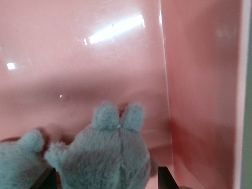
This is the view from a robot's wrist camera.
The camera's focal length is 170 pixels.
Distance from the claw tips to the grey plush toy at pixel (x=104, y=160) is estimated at 3.2 centimeters.
